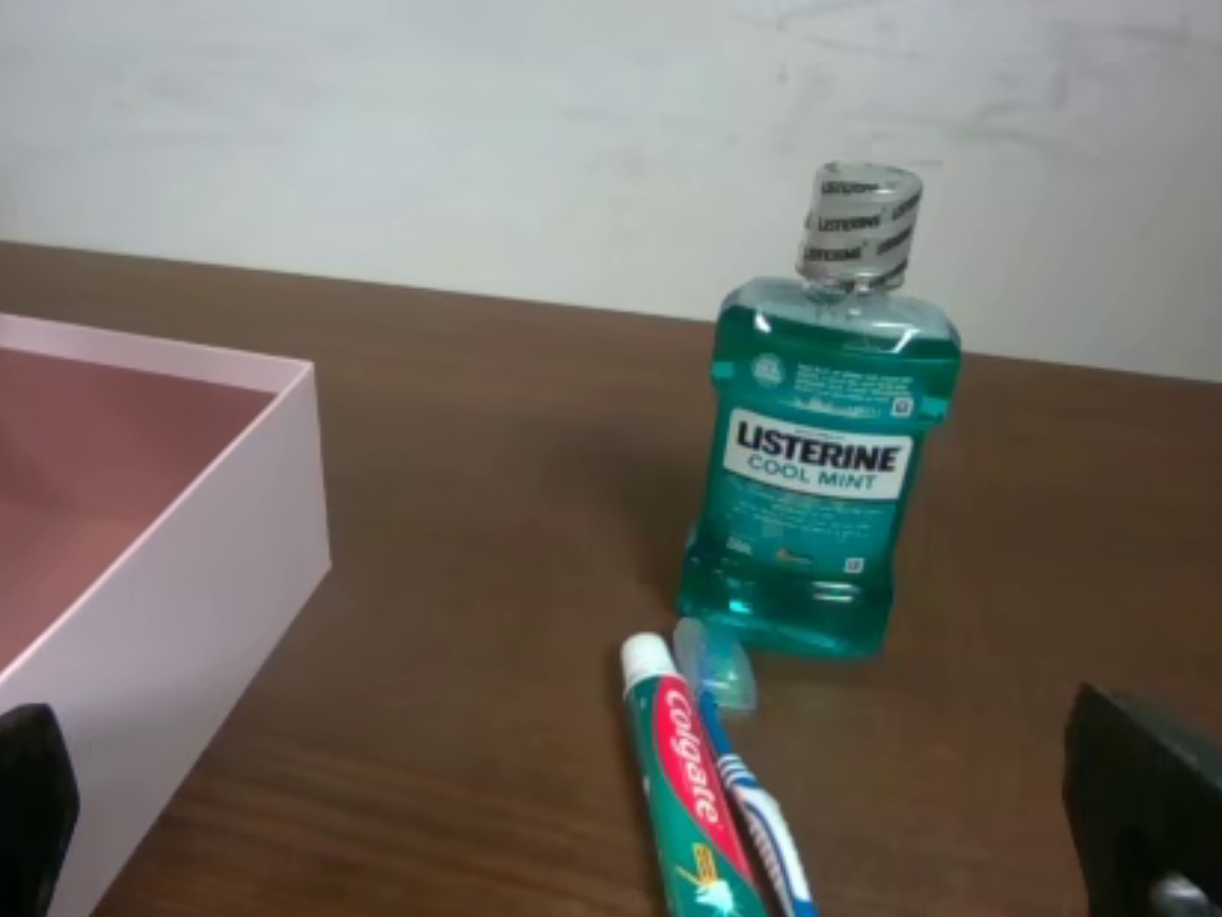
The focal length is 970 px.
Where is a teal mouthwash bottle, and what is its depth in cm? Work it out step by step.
Position in the image: (840, 351)
Edge pixels: (719, 389), (935, 425)
Size in the image = √((935 − 719)² + (425 − 389)²) = 219 px
Actual size ≈ 6.9 cm
Depth = focal length × actual size ÷ size in the image = 970 × 6.9 ÷ 219 = 30.6 cm
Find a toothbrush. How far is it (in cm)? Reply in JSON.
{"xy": [754, 802], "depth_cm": 28.0}
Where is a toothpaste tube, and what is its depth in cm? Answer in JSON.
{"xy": [707, 850], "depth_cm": 26.2}
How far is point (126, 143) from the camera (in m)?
0.654
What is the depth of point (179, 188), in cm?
66.1
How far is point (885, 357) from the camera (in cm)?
29.4
